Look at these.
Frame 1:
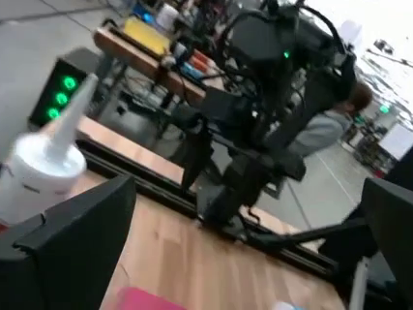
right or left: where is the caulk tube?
Left
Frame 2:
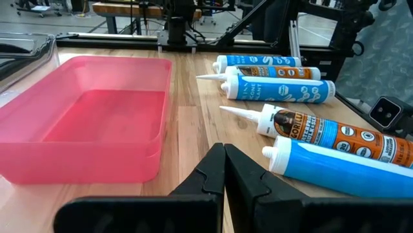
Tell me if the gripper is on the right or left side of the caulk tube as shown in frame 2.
Left
